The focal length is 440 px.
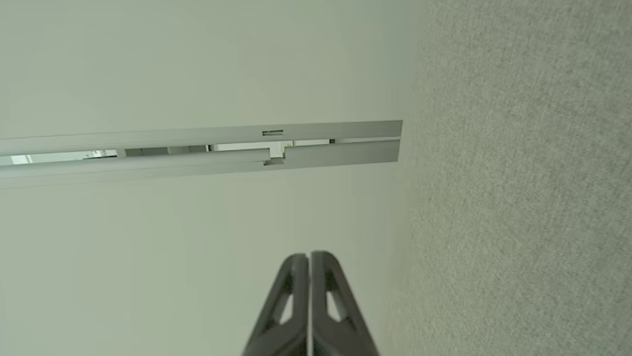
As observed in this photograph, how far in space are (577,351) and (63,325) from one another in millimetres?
985

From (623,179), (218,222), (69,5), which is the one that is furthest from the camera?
(218,222)

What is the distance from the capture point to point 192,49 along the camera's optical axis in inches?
27.00

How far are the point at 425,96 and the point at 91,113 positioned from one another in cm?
57.3

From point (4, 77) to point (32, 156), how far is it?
13.1cm

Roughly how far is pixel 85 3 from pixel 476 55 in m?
0.595

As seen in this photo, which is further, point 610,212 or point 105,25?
point 105,25

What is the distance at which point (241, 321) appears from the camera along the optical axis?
93.0 cm

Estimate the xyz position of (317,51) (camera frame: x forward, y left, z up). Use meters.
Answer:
(0.706, -0.004, 0.193)

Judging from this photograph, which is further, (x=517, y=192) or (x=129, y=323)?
(x=129, y=323)

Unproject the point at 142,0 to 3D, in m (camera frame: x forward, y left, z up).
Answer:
(0.649, 0.247, 0.253)

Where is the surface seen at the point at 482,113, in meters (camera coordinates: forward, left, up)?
(0.253, -0.092, 0.035)

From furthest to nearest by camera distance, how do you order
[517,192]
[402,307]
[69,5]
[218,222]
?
1. [218,222]
2. [69,5]
3. [402,307]
4. [517,192]

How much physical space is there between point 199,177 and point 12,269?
0.424 meters

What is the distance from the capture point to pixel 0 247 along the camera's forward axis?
78.5 centimetres

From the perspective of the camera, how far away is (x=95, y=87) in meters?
0.692

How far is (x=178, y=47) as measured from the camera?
0.682 m

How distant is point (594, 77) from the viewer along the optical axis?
6.67 inches

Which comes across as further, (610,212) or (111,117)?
(111,117)

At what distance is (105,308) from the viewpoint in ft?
2.879

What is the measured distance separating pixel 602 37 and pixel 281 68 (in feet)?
1.900

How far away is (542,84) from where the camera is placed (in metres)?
0.200

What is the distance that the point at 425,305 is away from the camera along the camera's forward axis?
0.337m
